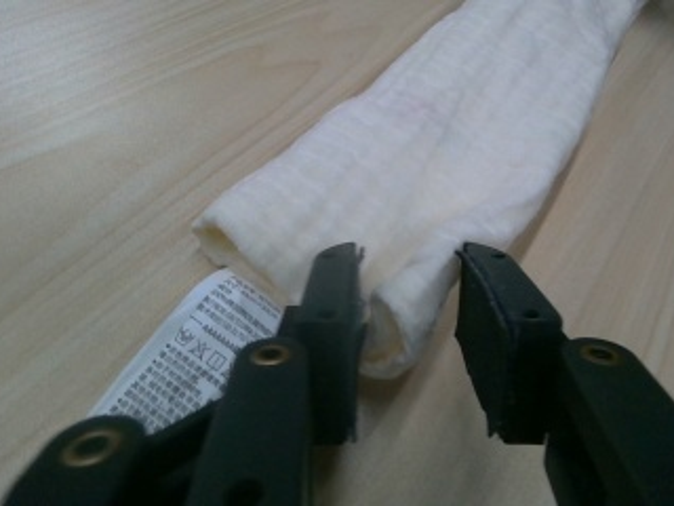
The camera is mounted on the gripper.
Give me the range from the camera to the care label. (in m) Round it. Reply in plain English.
The care label appears at a camera distance of 0.12 m.
I'd like the distance from the camera to the point at 32,93. (in m) Round it. Reply in plain English.
The point at 32,93 lies at roughly 0.16 m from the camera.
Find the cloth. Give the pixel, then the depth in m.
424,171, 0.14 m
